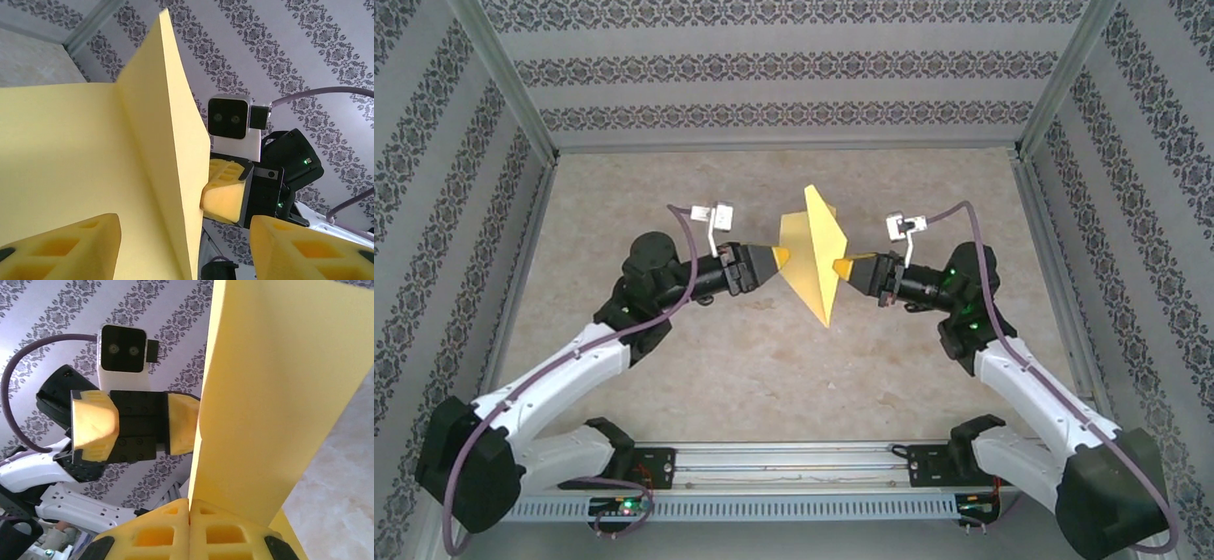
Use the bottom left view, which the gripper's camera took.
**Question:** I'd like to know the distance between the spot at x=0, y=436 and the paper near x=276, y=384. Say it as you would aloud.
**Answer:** eighty-six centimetres

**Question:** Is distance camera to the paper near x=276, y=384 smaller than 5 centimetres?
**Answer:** no

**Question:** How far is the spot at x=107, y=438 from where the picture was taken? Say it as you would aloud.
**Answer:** fifteen centimetres

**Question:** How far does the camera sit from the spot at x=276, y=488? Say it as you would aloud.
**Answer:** nine centimetres

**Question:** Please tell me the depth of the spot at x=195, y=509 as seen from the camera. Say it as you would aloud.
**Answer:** eight centimetres

